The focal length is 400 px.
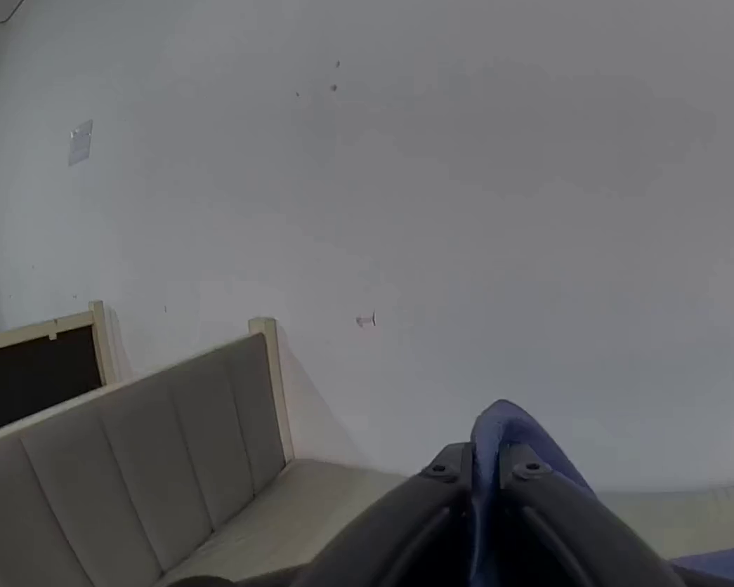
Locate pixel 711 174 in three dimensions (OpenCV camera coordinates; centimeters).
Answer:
(66.4, -24.3, 55.6)

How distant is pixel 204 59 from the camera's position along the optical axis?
103.3cm

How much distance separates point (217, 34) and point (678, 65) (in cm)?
121.8

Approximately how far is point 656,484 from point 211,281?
1.26m

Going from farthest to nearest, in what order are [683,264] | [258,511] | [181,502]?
[258,511] → [181,502] → [683,264]

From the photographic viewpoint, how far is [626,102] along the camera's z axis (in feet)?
2.01

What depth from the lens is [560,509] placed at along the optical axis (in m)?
0.07

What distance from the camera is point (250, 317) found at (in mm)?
1064

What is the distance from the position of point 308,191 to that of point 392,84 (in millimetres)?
312

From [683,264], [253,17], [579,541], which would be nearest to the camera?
[579,541]

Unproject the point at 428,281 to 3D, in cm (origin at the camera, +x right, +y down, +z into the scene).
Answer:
(12.9, -2.5, 84.8)

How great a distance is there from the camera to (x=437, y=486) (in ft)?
0.28

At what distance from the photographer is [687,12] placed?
0.51m

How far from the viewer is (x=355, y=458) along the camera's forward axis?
3.287 ft

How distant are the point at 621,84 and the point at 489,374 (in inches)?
26.77

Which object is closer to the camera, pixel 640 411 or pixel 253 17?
pixel 640 411

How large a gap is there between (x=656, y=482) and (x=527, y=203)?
0.72 m

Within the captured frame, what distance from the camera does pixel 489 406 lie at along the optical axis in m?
0.81

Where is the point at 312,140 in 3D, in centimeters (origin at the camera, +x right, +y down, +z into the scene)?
(-14.4, -35.7, 91.6)

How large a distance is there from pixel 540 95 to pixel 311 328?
74.5 centimetres

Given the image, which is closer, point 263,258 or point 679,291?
point 679,291

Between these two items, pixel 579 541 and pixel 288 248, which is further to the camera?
pixel 288 248

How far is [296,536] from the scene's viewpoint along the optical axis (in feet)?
2.42
